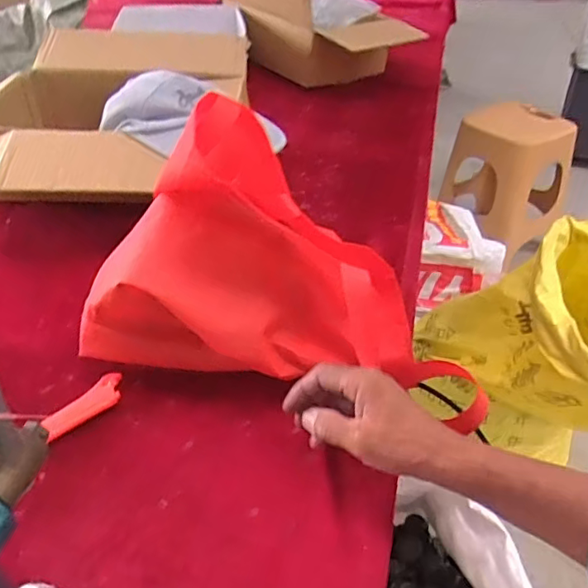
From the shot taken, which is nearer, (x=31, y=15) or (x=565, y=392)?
(x=565, y=392)

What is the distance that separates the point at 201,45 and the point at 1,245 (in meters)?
0.52

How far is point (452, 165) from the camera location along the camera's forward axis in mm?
2016

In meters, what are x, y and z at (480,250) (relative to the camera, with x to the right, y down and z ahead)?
(0.464, -0.109, 1.382)

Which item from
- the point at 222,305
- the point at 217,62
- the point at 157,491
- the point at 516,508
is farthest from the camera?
the point at 217,62

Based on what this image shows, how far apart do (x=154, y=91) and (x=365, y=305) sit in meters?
0.44

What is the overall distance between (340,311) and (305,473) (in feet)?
0.50

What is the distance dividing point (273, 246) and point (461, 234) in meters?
1.01

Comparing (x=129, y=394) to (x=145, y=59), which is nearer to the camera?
(x=129, y=394)

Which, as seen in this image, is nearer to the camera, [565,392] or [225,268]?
[225,268]

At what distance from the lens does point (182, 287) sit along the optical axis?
515 millimetres

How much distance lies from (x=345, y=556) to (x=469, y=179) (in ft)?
6.27

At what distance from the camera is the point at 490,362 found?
106.1 cm

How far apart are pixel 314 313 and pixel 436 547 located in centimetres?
39.0

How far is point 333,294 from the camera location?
1.743 ft

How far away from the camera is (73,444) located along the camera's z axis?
0.50 m

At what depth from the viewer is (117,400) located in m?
0.53

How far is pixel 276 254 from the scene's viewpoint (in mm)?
550

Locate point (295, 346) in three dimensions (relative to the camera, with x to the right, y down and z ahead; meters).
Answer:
(0.002, 0.050, 0.529)

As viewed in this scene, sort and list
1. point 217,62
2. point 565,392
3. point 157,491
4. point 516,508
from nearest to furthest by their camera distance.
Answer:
point 516,508 → point 157,491 → point 565,392 → point 217,62

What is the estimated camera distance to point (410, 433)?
0.41 metres

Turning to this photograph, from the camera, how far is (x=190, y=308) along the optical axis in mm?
511

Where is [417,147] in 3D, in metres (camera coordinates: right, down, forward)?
(0.224, -0.267, 1.011)
